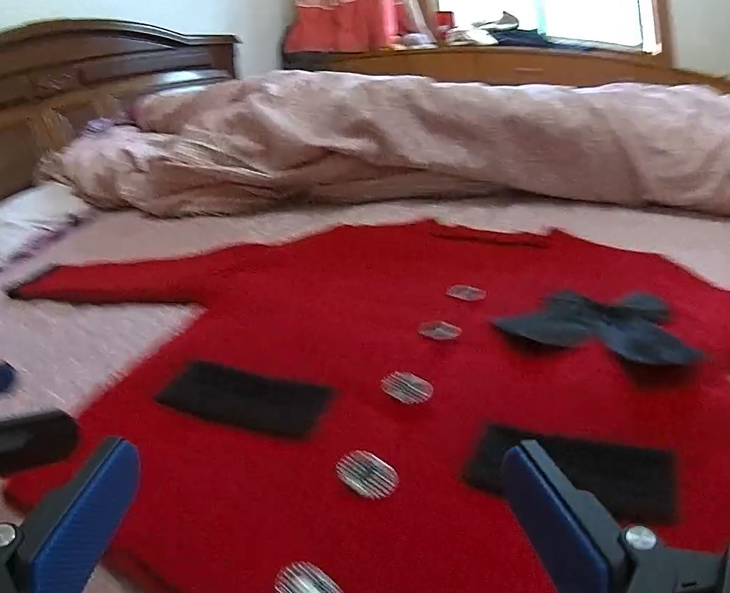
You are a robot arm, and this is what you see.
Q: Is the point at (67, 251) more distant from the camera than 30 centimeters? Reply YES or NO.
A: YES
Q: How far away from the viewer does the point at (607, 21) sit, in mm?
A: About 1980 millimeters from the camera.
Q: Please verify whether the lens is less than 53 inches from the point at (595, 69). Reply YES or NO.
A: NO
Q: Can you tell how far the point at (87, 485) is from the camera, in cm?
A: 7.5 centimeters from the camera.
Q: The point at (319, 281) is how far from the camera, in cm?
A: 40.8 centimeters.
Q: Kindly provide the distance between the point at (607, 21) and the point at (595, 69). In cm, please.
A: Somewhere around 66.3 centimeters.
